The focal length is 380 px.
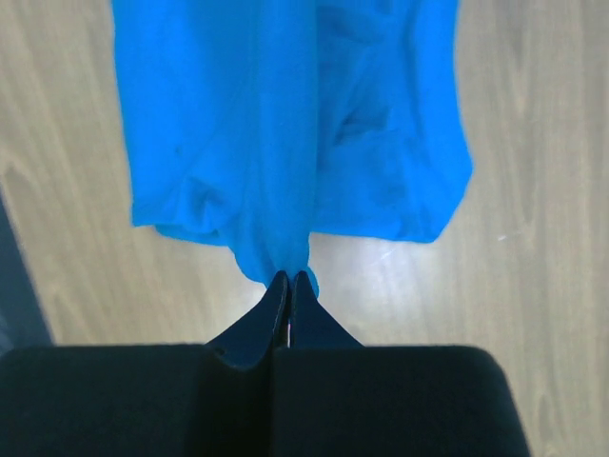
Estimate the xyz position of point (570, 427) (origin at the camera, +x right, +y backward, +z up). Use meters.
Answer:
(0.222, -0.313, -0.165)

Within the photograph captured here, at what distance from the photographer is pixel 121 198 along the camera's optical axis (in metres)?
0.289

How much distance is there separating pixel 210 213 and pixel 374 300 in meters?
0.142

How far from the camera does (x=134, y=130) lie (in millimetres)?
268

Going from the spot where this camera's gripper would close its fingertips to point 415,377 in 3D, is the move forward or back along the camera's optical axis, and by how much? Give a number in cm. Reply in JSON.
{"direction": "back", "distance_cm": 11.7}

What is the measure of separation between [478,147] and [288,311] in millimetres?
215

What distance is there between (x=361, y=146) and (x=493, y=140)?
93 millimetres

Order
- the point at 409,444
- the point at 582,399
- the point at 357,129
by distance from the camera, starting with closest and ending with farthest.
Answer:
the point at 409,444 < the point at 357,129 < the point at 582,399

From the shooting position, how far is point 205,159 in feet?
0.871

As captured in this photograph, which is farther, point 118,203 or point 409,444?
point 118,203

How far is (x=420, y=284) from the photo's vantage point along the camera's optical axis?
29.1cm

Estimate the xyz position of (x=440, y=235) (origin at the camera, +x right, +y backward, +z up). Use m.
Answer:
(0.098, -0.276, -0.003)

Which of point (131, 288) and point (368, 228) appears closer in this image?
point (368, 228)

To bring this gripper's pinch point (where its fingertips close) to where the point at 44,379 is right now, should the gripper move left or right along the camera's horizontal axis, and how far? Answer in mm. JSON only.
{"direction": "left", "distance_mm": 18}

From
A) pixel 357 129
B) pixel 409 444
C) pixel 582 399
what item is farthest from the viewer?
pixel 582 399

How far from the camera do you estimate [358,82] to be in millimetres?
251

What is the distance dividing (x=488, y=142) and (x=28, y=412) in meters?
0.288

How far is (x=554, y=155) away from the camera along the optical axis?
26.2cm

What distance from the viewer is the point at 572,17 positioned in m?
0.241

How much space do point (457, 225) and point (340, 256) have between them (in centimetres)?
9.0

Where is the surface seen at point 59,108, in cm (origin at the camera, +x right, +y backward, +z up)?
(-18.3, -27.5, 9.1)

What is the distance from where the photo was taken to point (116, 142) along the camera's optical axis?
27.9 centimetres

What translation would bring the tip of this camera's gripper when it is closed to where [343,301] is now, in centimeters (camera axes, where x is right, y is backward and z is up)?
(3.5, -14.9, -3.6)

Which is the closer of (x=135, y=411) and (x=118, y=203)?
(x=135, y=411)

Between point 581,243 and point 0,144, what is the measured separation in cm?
44.4

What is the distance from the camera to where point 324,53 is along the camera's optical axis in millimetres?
249

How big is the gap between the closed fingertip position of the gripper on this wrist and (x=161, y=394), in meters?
0.118
